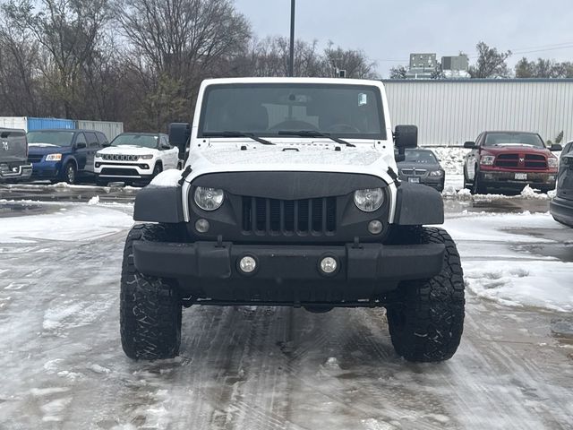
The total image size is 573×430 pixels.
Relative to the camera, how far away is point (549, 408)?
13.2 ft

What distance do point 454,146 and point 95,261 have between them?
102 ft

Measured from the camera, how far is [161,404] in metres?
4.00

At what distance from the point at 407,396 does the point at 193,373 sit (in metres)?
1.39

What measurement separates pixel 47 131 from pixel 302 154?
18423 mm

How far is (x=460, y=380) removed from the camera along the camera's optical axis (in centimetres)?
451

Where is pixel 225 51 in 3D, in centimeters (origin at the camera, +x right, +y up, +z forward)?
(-458, 1220, 5194)

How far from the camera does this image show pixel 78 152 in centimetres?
2117

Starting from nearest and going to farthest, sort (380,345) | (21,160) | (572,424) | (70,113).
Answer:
(572,424) → (380,345) → (21,160) → (70,113)

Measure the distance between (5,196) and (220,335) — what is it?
13.4 m

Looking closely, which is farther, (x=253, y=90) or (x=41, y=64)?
(x=41, y=64)

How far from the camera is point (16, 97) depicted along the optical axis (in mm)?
48281

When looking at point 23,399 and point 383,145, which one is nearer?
point 23,399

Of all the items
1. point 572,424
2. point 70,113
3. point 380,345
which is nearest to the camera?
point 572,424

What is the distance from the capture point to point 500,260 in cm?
895

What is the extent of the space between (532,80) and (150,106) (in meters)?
24.3

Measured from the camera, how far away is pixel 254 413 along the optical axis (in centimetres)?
391

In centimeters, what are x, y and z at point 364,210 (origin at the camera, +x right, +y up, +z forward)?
(49, 3, 432)

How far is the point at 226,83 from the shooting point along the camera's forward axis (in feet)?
19.5

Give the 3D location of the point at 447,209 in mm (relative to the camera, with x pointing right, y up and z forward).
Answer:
(3652, 132, 15812)

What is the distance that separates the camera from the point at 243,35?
52500mm

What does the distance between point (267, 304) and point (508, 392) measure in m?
1.60

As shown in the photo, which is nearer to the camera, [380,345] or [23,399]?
[23,399]
